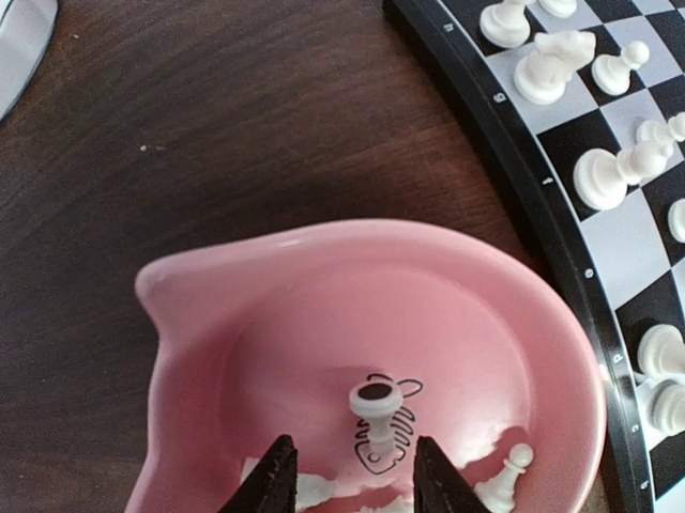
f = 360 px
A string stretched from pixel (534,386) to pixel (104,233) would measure 17.6 centimetres.
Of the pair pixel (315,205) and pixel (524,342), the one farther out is pixel (315,205).
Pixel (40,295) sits 13.3 centimetres from the camera.
